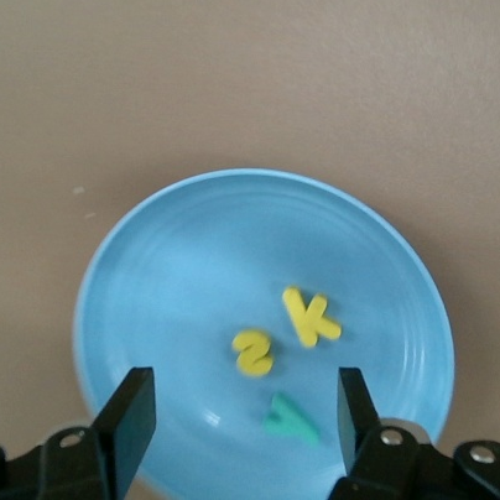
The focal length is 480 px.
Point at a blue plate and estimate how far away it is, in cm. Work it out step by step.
Location: (194, 267)
Opposite edges: (74, 334), (449, 334)
Apparent size = 449 - 74 = 375 px
Actual size: about 19.4 cm
Depth = focal length * actual size / apparent size = 480 * 19.4 / 375 = 24.8 cm
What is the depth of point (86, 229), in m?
0.278
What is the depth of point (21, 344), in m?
0.298
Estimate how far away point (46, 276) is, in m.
0.287
